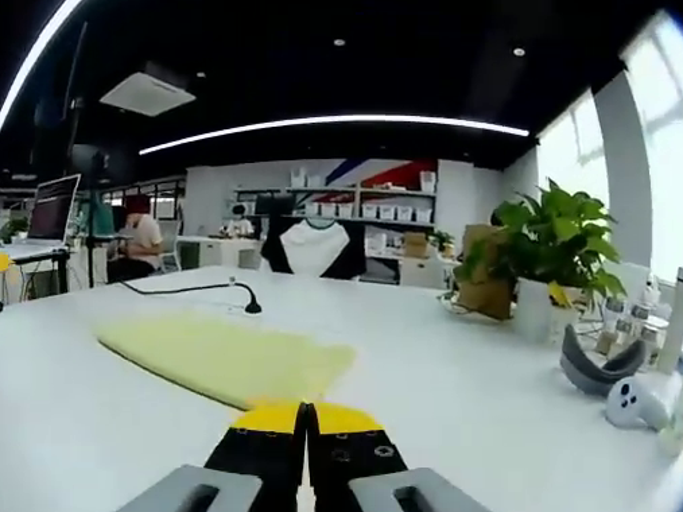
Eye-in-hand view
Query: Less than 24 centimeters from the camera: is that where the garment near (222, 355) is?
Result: No
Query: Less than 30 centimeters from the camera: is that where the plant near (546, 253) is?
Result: No
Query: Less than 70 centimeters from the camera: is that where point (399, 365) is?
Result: Yes
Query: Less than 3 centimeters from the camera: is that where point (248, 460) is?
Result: No
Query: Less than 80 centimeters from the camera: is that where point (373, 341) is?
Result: Yes
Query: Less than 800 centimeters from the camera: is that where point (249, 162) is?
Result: Yes
